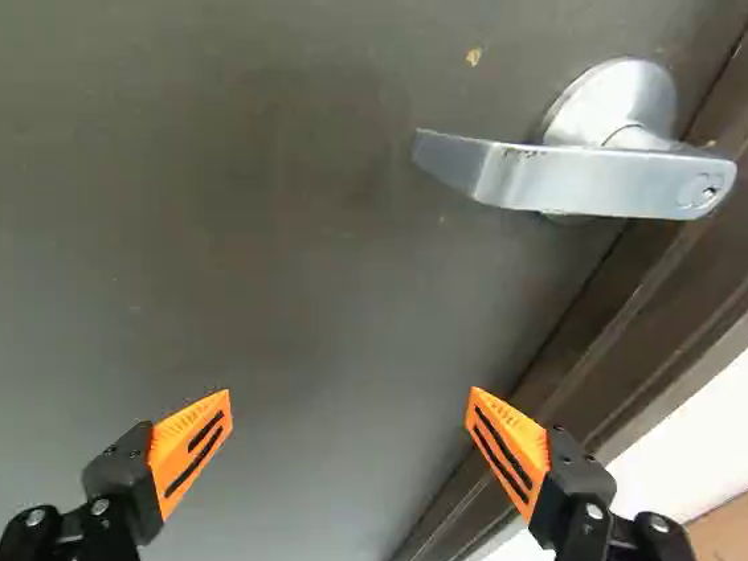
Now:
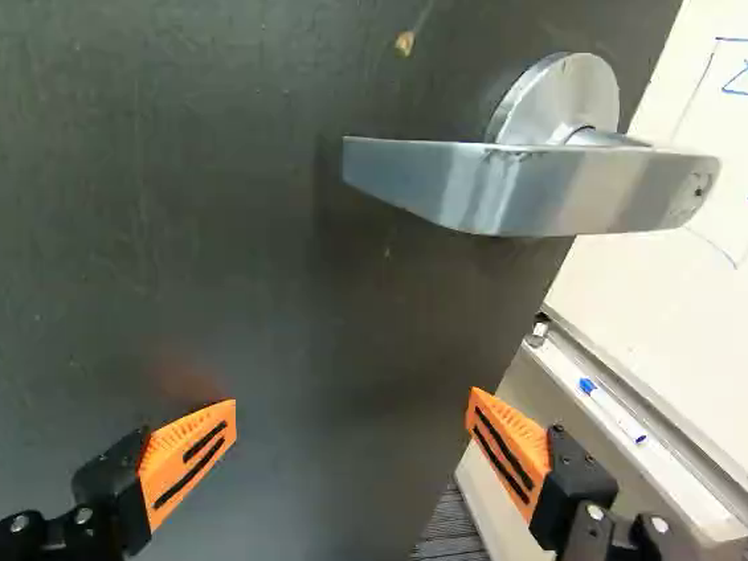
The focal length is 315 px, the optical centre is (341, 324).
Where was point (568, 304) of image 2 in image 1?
hidden
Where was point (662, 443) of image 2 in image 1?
hidden
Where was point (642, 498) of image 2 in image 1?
hidden
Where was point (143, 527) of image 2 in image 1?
on the gripper
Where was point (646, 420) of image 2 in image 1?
hidden
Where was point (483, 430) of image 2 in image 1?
on the gripper
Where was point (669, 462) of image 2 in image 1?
hidden
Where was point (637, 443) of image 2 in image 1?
hidden
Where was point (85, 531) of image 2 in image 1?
on the gripper
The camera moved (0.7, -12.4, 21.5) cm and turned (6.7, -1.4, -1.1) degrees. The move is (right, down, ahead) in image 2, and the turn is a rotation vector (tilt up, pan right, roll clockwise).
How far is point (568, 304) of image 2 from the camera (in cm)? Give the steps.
In image 1: hidden, so can't triangulate
Estimated depth ≈ 59.9 cm
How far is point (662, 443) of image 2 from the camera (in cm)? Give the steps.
In image 1: hidden, so can't triangulate
Estimated depth ≈ 43.2 cm
